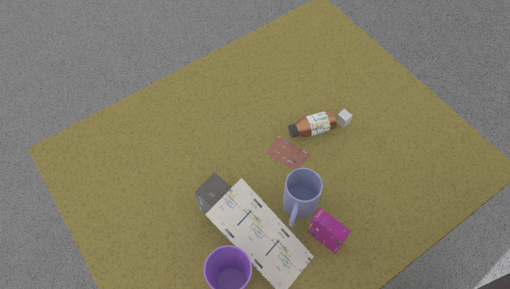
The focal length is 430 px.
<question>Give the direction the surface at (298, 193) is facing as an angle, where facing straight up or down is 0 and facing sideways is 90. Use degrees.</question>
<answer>0</answer>
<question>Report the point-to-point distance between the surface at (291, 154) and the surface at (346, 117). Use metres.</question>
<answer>0.153</answer>
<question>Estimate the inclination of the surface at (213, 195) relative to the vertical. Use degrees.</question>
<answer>90</answer>
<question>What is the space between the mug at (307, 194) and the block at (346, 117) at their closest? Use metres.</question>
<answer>0.178</answer>
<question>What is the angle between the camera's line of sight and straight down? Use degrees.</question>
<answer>30</answer>
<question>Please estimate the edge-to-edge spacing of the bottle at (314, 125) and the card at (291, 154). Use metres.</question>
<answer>0.013</answer>
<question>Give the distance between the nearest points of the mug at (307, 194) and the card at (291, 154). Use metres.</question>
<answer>0.035</answer>
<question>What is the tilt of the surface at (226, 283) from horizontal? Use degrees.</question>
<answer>0</answer>
